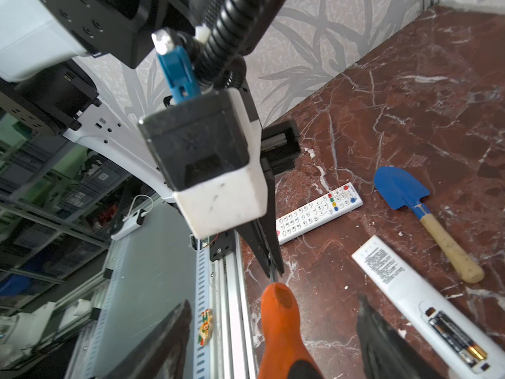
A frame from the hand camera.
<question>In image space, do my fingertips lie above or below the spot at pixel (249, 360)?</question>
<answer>The fingertips appear above the spot at pixel (249, 360) in the picture.</answer>
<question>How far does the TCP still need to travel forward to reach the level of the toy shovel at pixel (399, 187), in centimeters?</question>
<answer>Roughly 26.0 cm ahead of the tips.</answer>
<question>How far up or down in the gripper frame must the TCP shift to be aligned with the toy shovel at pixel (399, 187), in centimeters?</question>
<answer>The up/down offset of the toy shovel at pixel (399, 187) from the tool axis, in the tool frame, is 6.9 cm down.</answer>
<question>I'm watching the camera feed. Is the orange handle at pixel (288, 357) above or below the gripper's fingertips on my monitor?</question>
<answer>In the image, the orange handle at pixel (288, 357) is below the gripper's fingertips.</answer>
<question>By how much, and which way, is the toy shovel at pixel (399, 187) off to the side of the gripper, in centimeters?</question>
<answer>Best guess: 22.0 cm to the right.</answer>
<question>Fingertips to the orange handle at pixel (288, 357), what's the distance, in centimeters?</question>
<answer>The orange handle at pixel (288, 357) is 1.7 cm away.</answer>
